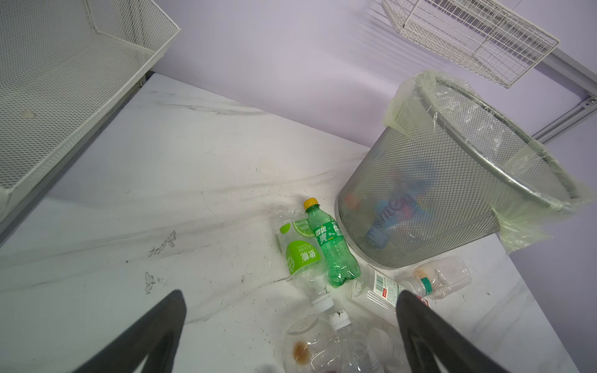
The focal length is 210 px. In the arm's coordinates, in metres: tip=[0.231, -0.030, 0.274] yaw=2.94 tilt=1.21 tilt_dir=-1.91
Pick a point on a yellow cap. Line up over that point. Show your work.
Yellow cap: at (312, 201)
Where the gripper would land: (224, 355)
Gap right in the picture ≈ 0.123 m
Gap up in the picture ≈ 0.234 m
Picture right, in the arm's axes = (cos(yaw), sin(yaw)) = (cos(2.94), sin(2.94)) = (-0.980, 0.200)
Picture up, in the arm's axes = (-sin(yaw), cos(yaw)) = (-0.200, -0.980)
Move = gap right × picture right + gap up × picture up = 0.123 × (-0.980, 0.200) + 0.234 × (-0.200, -0.980) = (-0.167, -0.205) m
Target = tip + move = (0.231, -0.030) + (-0.167, -0.205) = (0.064, -0.235) m
Distance to move = √((-0.167)² + (-0.205)²) = 0.264 m
Lined up already (within 0.02 m)? 0.264 ≥ 0.02, so no
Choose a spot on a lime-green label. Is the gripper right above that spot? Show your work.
Lime-green label: at (301, 253)
Where the gripper would land: (224, 355)
Gap right in the picture ≈ 0.091 m
Gap up in the picture ≈ 0.122 m
Picture right, in the arm's axes = (cos(yaw), sin(yaw)) = (cos(2.94), sin(2.94)) = (-0.980, 0.200)
Picture up, in the arm's axes = (-sin(yaw), cos(yaw)) = (-0.200, -0.980)
Move = gap right × picture right + gap up × picture up = 0.091 × (-0.980, 0.200) + 0.122 × (-0.200, -0.980) = (-0.114, -0.101) m
Target = tip + move = (0.231, -0.030) + (-0.114, -0.101) = (0.117, -0.131) m
Distance to move = √((-0.114)² + (-0.101)²) = 0.152 m
Lined up (within 0.02 m)? 0.152 ≥ 0.02, so no
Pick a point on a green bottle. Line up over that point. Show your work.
Green bottle: at (343, 267)
Where the gripper would land: (224, 355)
Gap right in the picture ≈ 0.171 m
Gap up in the picture ≈ 0.113 m
Picture right, in the arm's axes = (cos(yaw), sin(yaw)) = (cos(2.94), sin(2.94)) = (-0.980, 0.200)
Picture up, in the arm's axes = (-sin(yaw), cos(yaw)) = (-0.200, -0.980)
Move = gap right × picture right + gap up × picture up = 0.171 × (-0.980, 0.200) + 0.113 × (-0.200, -0.980) = (-0.190, -0.077) m
Target = tip + move = (0.231, -0.030) + (-0.190, -0.077) = (0.041, -0.107) m
Distance to move = √((-0.190)² + (-0.077)²) = 0.205 m
Lined up already (within 0.02 m)? 0.205 ≥ 0.02, so no
